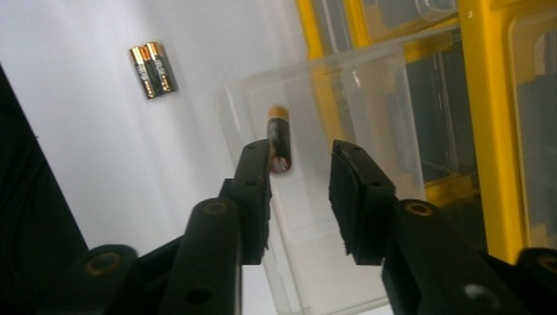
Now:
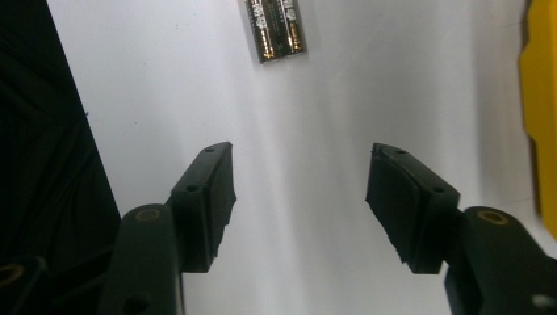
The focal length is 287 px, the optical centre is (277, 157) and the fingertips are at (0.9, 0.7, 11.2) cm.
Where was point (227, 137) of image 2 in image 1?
[136, 147]
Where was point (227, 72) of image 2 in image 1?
[129, 106]
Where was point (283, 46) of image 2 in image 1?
[159, 89]
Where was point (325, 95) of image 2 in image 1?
[193, 115]
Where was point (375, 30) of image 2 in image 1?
[219, 75]
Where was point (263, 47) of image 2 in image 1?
[147, 91]
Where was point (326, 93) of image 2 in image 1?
[194, 114]
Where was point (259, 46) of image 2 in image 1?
[145, 90]
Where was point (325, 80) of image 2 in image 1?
[192, 106]
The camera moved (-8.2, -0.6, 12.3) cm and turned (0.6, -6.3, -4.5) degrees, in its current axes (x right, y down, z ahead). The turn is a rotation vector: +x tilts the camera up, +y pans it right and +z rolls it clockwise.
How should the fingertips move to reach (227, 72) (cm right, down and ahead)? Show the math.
Same point in image 1: (129, 106)
Lens distortion: small
Without the rotation = (129, 106) rotated by (-0.6, 6.3, 4.5) degrees = (171, 102)
Parallax in x = 171 - 227 = -56 px
Pixels from centre = 171 - 277 = -106 px
Depth = (focal length * move right - pixels from centre * move ahead) / parallax = (287 * (-8.2) - (-106) * 12.3) / (-56) = (-2353.4 - (-1303.8)) / (-56) = -1049.6 / (-56) = 18.7 cm
Right of the camera = (x - centre x) * depth / focal length = (227 - 277) * 18.7 / 287 = -3.3 cm
Down from the camera = (y - centre y) * depth / focal length = (72 - 157) * 18.7 / 287 = -5.5 cm
Offset = (right, down, depth) - fingertips = (-3.3, -5.5, 18.7) - (0.9, 0.7, 11.2) = (-4.2, -6.2, 7.5) cm
If I closed now, would that point be between the fingertips? no
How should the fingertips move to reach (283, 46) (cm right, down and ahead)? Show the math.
Same point in image 1: (159, 89)
Lens distortion: small
Without the rotation = (159, 89) rotated by (-0.6, 6.3, 4.5) degrees = (200, 87)
Parallax in x = 200 - 283 = -83 px
Pixels from centre = 200 - 277 = -77 px
Depth = (focal length * move right - pixels from centre * move ahead) / parallax = (287 * (-8.2) - (-77) * 12.3) / (-83) = (-2353.4 - (-947.1)) / (-83) = -1406.3 / (-83) = 16.9 cm
Right of the camera = (x - centre x) * depth / focal length = (283 - 277) * 16.9 / 287 = 0.4 cm
Down from the camera = (y - centre y) * depth / focal length = (46 - 157) * 16.9 / 287 = -6.5 cm
Offset = (right, down, depth) - fingertips = (0.4, -6.5, 16.9) - (0.9, 0.7, 11.2) = (-0.5, -7.2, 5.7) cm
If I closed now, would that point be between the fingertips? no
